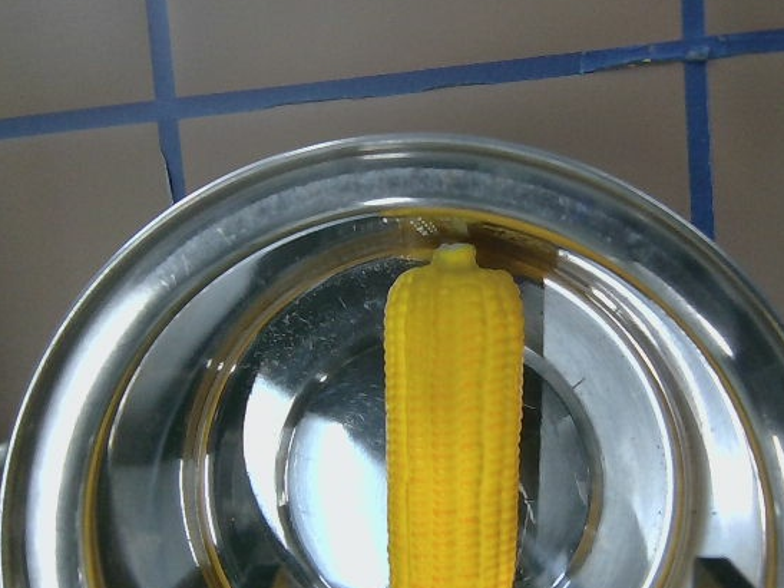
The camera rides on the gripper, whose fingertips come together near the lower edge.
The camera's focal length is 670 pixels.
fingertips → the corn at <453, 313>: 8.8 centimetres
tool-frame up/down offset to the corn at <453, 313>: 5.9 centimetres up
